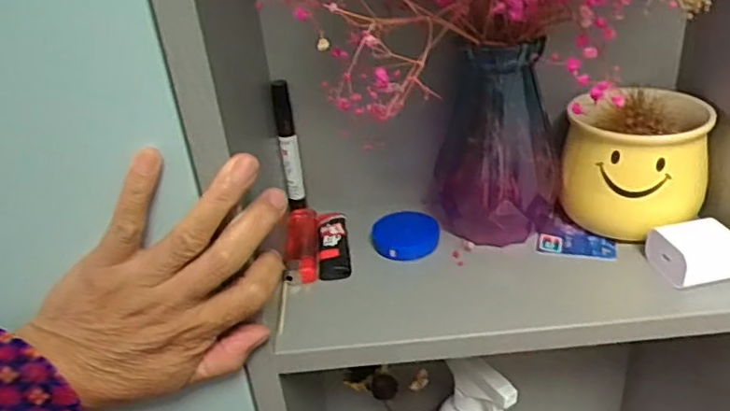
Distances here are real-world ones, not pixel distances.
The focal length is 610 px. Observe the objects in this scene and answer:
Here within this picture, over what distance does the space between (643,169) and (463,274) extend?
0.453 ft

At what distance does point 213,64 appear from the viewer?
28.4 centimetres

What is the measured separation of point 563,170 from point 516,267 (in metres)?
0.079

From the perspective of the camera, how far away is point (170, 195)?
0.319 meters

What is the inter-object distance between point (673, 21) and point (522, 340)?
0.899ft

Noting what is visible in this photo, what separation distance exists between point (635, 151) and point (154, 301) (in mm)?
310

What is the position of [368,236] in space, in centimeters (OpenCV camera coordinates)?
(0.3, 2.4, 46.3)

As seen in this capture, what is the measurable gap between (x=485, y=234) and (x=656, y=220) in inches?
4.52

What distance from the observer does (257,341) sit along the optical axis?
34.9 cm

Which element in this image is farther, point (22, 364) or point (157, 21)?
point (22, 364)

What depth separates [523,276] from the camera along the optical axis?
43.2cm

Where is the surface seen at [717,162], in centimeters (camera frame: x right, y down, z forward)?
(24.7, -3.0, 42.4)

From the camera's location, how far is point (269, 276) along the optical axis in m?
0.331

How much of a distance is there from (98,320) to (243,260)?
0.084 metres

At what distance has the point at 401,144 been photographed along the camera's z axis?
1.605 ft

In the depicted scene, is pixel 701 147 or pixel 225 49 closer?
pixel 225 49

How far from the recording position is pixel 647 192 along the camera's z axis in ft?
1.309

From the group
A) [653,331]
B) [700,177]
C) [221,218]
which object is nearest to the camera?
[221,218]

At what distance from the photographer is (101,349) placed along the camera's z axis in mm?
321

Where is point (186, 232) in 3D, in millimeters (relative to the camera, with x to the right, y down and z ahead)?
(-90, 13, 306)

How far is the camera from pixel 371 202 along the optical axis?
0.489 m

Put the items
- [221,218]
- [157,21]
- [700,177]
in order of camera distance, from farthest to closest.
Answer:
[700,177] → [221,218] → [157,21]
